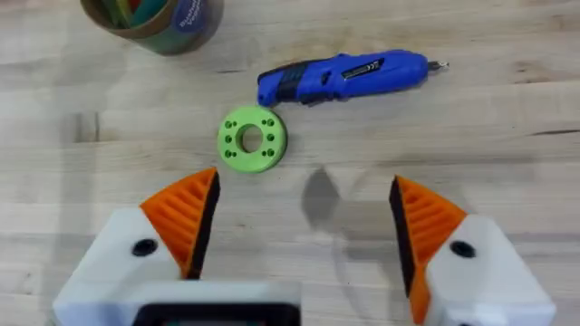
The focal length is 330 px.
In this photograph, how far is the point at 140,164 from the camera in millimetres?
479

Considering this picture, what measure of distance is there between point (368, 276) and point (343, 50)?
286 millimetres

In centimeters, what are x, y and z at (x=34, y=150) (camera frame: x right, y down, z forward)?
(-40.9, -1.2, 52.1)

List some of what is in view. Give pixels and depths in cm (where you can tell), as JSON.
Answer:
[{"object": "bright green ring disc", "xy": [252, 139]}, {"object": "blue screwdriver", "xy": [344, 74], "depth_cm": 38.4}]

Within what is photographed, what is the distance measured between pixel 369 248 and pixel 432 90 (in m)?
0.208

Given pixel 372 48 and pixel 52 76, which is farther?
pixel 52 76

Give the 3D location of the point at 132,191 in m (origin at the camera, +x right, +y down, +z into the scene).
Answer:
(-0.233, 0.048, 0.478)

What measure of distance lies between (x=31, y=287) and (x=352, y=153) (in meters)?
0.521

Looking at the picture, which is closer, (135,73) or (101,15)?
(101,15)

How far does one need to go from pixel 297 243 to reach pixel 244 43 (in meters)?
0.281

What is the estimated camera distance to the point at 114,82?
0.500 meters

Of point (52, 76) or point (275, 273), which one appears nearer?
point (275, 273)

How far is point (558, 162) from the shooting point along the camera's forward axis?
0.367m

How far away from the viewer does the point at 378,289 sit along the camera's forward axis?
397 mm

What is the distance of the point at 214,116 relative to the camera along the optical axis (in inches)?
18.10

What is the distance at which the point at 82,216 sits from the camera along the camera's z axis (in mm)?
493

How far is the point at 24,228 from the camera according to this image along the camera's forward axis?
513 mm

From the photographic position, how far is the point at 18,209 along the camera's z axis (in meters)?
0.518
